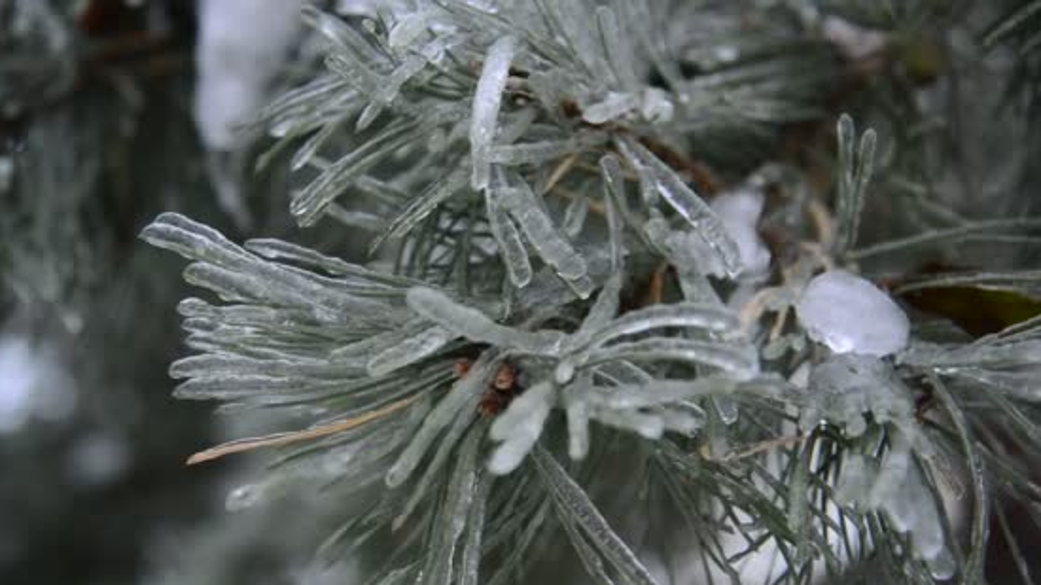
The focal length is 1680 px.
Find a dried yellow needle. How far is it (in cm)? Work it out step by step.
Pixel: (298, 434)
Endpoints: (186, 460), (417, 398)
Span in the image = √((417 − 186)² + (460 − 398)²) = 239 px
Physical span ≈ 4.4 cm
Distance = focal length × physical span ÷ span in the image = 1680 × 4.4 ÷ 239 = 30.9 cm
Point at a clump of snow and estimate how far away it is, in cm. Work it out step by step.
Pixel: (852, 315)
Endpoints: (801, 296), (907, 339)
Span in the image = √((907 − 801)² + (339 − 296)²) = 114 px
Physical span ≈ 2.2 cm
Distance = focal length × physical span ÷ span in the image = 1680 × 2.2 ÷ 114 = 32.4 cm
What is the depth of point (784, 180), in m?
0.403
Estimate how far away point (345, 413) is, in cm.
30.7
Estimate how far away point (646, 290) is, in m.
0.343
